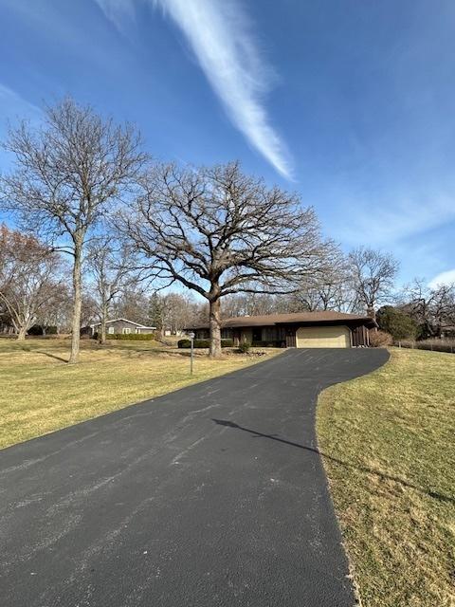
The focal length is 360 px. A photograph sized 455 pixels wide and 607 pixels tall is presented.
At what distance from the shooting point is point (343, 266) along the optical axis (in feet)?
75.5

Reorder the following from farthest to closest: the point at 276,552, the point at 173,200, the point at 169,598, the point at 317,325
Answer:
1. the point at 317,325
2. the point at 173,200
3. the point at 276,552
4. the point at 169,598

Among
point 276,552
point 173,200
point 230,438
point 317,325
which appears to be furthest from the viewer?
point 317,325

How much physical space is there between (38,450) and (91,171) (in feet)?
59.9

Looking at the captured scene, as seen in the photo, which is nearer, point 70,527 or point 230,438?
point 70,527

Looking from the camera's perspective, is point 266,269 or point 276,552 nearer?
point 276,552

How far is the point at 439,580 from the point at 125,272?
23.5 metres

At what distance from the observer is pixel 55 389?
36.6 ft

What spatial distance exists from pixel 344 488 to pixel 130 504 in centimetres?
223

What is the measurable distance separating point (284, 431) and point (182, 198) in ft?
61.4

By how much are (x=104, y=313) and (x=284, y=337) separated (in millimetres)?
20864

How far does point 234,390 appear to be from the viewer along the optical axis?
1044 centimetres

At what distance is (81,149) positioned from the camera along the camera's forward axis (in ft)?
64.9

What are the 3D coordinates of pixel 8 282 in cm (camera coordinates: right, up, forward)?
(-2500, 243, 4134)

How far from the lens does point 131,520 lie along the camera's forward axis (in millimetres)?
3271

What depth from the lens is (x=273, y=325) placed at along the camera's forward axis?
124ft

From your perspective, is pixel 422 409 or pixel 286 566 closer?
pixel 286 566

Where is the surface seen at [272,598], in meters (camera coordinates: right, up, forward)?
(0.28, -1.84, 2.27)

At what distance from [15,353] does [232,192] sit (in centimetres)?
1870

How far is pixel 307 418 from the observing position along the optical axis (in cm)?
698

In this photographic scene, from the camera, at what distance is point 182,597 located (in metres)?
2.29

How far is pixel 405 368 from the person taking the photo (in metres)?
15.4

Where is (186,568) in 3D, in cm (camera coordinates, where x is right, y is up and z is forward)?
(-29, -187, 256)
